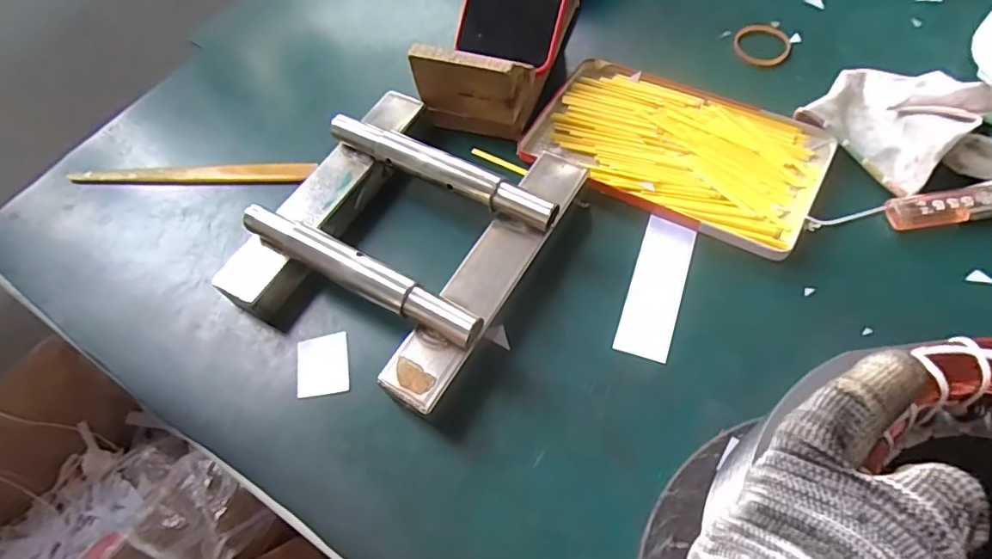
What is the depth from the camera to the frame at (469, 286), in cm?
37.0
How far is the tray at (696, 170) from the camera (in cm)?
41.3
